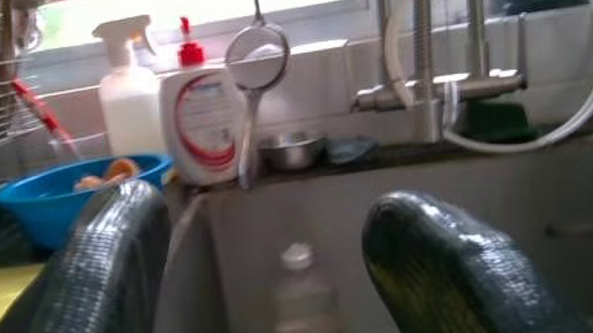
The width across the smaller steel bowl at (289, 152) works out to seventy millimetres.
